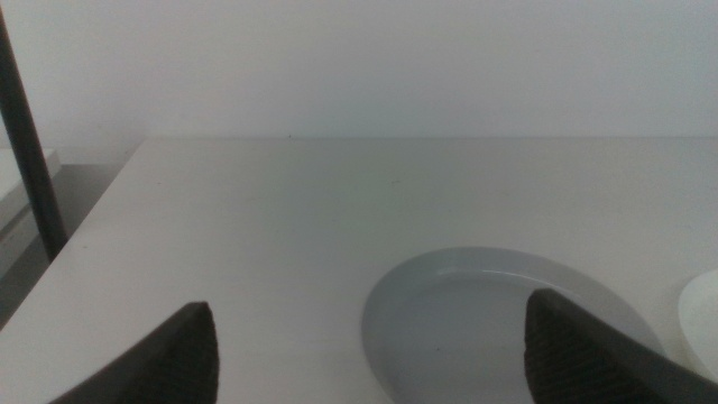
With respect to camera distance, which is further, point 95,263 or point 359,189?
point 359,189

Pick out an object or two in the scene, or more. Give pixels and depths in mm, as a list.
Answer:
- grey bowl (493,320): 352 mm
- dark pole (27,134): 371 mm

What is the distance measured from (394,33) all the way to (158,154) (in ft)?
0.98

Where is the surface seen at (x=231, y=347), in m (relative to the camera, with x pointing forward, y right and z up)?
(0.326, -0.085, -0.091)

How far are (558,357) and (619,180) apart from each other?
1.638 ft

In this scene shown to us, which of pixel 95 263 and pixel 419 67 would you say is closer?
pixel 95 263

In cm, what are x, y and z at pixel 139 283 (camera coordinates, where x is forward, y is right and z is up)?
(37.9, -16.7, -5.9)

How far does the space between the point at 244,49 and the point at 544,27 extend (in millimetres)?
333

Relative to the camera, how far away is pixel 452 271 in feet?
1.27

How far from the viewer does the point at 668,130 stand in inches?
24.92

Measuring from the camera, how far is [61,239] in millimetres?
417

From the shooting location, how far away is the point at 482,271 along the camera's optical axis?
38.9 centimetres

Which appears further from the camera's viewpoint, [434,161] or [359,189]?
[434,161]

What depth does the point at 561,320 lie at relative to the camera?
0.10 metres

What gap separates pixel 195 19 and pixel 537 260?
1.397 feet

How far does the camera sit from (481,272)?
389 millimetres

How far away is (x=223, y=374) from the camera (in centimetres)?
30.7

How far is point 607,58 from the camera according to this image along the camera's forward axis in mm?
583
